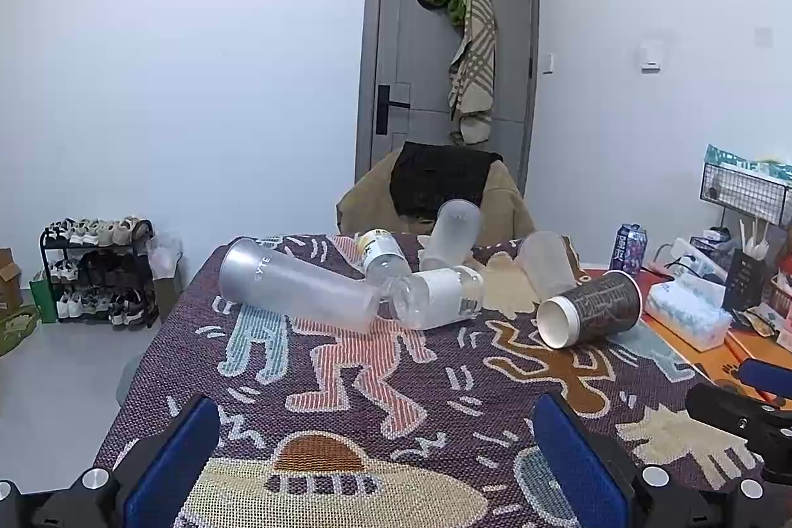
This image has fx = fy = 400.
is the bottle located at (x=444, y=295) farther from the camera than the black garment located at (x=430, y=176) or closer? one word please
closer
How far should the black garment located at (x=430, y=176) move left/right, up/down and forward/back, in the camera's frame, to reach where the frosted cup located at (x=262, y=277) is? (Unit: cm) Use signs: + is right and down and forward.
(-30.0, +31.8, -69.5)
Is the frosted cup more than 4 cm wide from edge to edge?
yes
